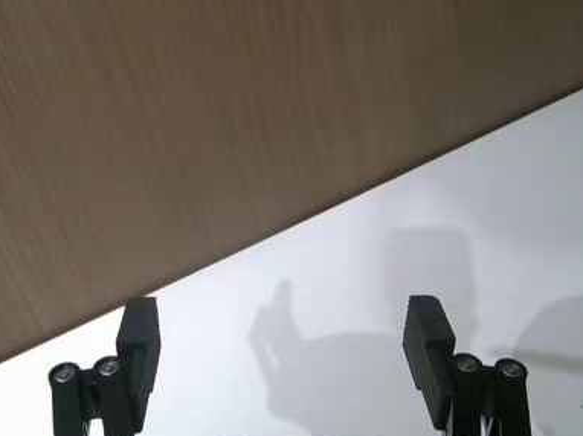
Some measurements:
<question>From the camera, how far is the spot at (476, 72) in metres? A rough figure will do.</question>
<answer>0.47</answer>
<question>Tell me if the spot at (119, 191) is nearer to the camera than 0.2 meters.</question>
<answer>no</answer>
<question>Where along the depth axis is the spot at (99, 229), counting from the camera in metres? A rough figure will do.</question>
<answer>0.38</answer>
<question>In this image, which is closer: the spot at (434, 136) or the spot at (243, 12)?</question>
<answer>spot at (243, 12)</answer>
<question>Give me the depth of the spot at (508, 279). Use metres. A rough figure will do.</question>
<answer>0.35</answer>
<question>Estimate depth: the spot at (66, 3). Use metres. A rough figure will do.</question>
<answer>0.31</answer>
